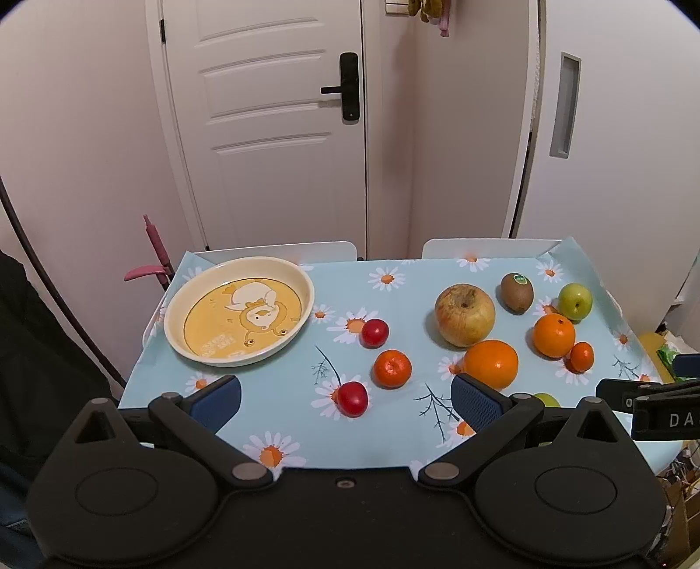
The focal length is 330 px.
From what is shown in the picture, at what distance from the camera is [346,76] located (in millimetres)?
977

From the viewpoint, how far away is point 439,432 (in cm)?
29.0

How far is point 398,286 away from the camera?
0.460 m

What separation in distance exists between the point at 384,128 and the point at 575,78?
0.869m

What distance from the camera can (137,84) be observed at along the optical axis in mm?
800

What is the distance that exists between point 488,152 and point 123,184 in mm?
1069

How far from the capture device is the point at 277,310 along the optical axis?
0.422m

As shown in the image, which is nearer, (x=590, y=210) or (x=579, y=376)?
(x=579, y=376)

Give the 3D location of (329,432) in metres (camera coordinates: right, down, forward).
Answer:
(-0.016, 0.124, 0.296)

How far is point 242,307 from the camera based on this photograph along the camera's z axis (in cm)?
42.9

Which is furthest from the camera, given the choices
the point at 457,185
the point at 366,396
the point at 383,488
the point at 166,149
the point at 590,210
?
the point at 166,149

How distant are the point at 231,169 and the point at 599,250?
1.308m

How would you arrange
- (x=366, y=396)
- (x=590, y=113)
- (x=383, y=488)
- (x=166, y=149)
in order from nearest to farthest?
(x=383, y=488) < (x=366, y=396) < (x=590, y=113) < (x=166, y=149)

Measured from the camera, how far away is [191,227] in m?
1.369

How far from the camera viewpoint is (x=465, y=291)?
0.354 meters

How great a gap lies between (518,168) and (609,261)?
394mm

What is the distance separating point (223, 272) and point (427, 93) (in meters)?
0.884

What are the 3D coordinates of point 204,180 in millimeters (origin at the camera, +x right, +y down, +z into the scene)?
(-606, -522, 1233)

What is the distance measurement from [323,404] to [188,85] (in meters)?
1.285

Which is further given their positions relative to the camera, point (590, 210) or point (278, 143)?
point (278, 143)

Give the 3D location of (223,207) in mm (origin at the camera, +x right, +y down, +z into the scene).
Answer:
(-537, -420, 1325)

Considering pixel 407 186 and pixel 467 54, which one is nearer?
pixel 467 54

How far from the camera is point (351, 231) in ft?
4.729
